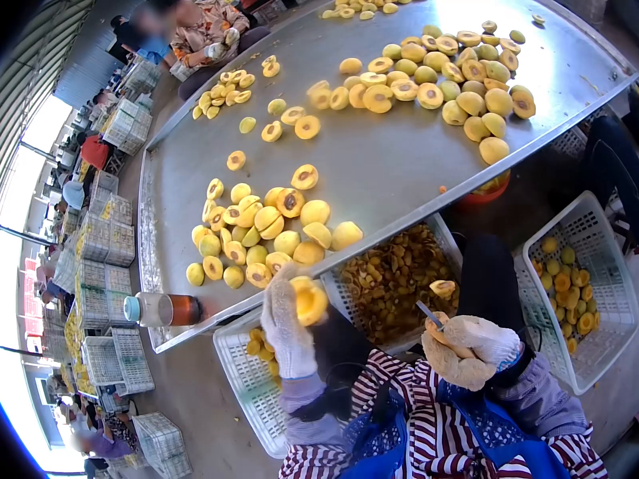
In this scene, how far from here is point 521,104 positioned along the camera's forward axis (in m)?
0.36

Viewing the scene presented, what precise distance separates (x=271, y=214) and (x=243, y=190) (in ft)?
0.56

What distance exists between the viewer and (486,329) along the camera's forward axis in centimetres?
18.8

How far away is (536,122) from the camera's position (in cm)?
37.2

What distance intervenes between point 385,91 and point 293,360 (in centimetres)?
59.4

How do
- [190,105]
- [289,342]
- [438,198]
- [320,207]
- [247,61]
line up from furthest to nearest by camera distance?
[190,105] → [247,61] → [320,207] → [438,198] → [289,342]

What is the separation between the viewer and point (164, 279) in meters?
0.82

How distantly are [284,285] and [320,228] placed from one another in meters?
0.22

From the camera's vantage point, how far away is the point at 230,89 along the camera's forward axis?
0.83 metres

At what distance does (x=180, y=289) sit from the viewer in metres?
0.74

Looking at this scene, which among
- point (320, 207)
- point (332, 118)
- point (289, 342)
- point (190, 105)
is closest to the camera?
point (289, 342)

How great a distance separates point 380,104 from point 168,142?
1058 millimetres

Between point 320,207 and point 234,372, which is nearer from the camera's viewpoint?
point 320,207

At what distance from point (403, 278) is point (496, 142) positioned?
49.4 cm

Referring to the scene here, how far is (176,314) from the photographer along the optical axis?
677 mm

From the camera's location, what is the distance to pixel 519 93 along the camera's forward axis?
36.4 centimetres

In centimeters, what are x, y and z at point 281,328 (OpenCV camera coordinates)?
(-4.9, 11.4, 29.9)

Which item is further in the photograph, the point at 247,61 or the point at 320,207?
the point at 247,61

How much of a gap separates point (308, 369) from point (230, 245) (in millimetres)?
393

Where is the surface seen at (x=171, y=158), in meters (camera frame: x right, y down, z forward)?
(-0.680, -0.363, 0.931)

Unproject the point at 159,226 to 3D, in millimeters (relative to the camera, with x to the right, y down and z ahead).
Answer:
(-680, -50, 881)

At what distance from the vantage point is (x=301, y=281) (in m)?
0.34

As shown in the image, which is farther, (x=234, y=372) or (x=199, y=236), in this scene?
(x=234, y=372)
